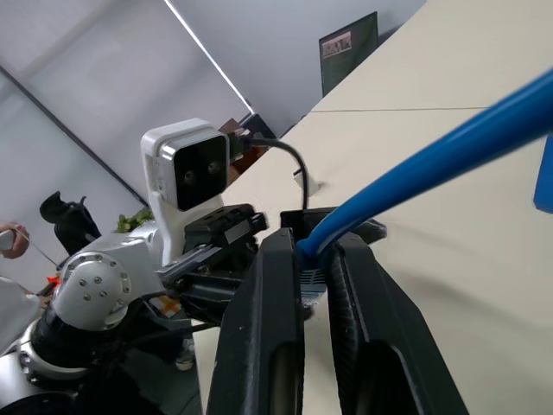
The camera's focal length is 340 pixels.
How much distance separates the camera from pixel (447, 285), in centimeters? The camera is separated from pixel (447, 285) by 22.6 cm.
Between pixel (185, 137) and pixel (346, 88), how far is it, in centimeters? Pixel (346, 88) and pixel (185, 137) sit about 54.1 cm from each other.
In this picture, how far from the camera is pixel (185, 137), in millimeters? Pixel (185, 137) has a depth from the camera of 184 mm.
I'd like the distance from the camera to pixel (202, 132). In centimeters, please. From the lens, pixel (202, 132) is about 19.1 cm away.
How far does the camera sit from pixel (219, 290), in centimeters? Relative to the camera, pixel (219, 290) sits at a depth of 17.0 cm.
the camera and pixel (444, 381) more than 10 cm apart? no
